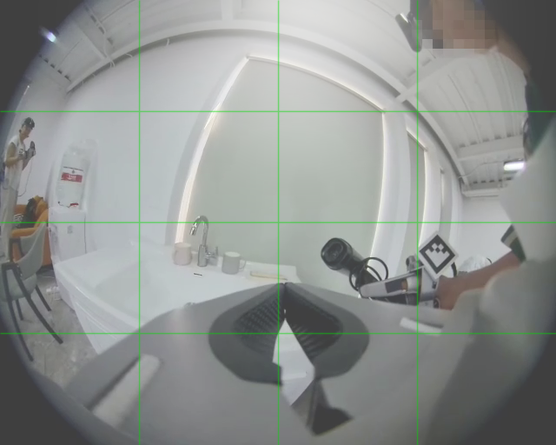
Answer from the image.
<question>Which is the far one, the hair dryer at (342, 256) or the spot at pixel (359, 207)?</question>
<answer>the spot at pixel (359, 207)</answer>
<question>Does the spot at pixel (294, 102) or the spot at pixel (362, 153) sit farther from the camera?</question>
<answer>the spot at pixel (362, 153)</answer>
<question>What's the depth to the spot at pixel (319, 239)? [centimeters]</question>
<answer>91.9 cm</answer>
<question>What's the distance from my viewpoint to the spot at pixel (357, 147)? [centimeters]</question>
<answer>96.1 cm</answer>
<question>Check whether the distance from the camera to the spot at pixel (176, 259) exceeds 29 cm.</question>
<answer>yes</answer>
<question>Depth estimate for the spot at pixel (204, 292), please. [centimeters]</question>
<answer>51.5 cm</answer>
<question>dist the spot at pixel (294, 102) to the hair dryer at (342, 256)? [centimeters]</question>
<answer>118.8 cm</answer>
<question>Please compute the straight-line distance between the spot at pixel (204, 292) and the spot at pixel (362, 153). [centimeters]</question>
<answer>150.6 cm</answer>
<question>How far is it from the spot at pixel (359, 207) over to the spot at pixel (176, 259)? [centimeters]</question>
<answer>126.4 cm</answer>
